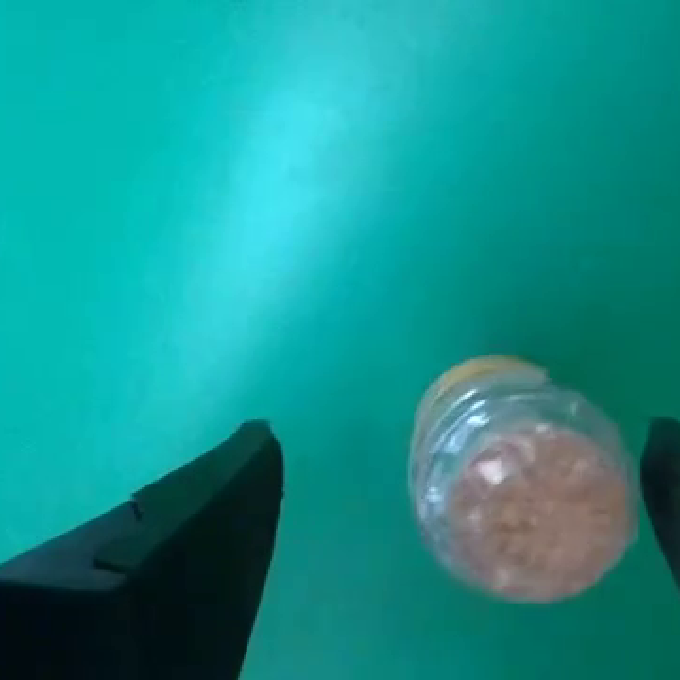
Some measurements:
Q1. How far from the tips of my gripper is the small jar at pixel (522, 490) in cm?
A1. 1.5

